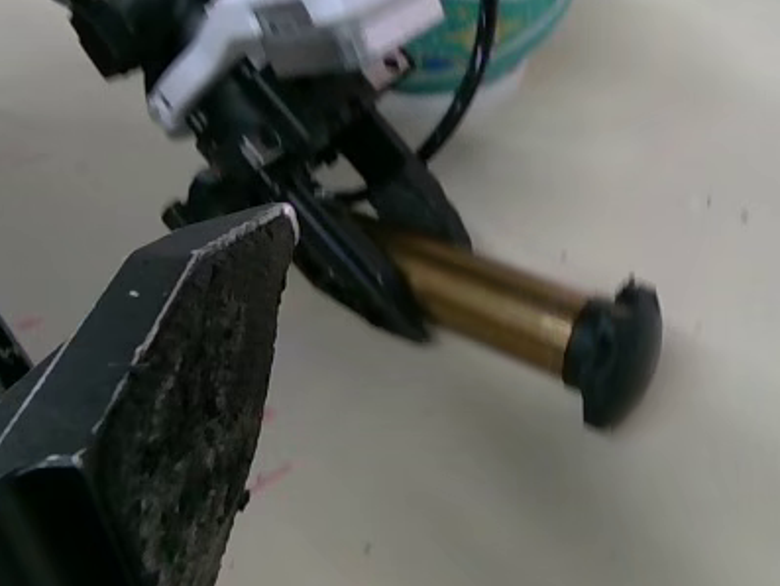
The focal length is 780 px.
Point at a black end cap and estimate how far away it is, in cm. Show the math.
Location: (613, 343)
Edge pixels: (588, 425), (636, 282)
Apparent size = √((636 - 588)² + (425 - 282)²) = 151 px
True size ≈ 5.0 cm
Distance from the camera = focal length · true size / apparent size = 780 · 5.0 / 151 = 25.8 cm
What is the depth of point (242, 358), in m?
0.082
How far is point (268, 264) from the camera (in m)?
0.091
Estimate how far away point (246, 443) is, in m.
0.083
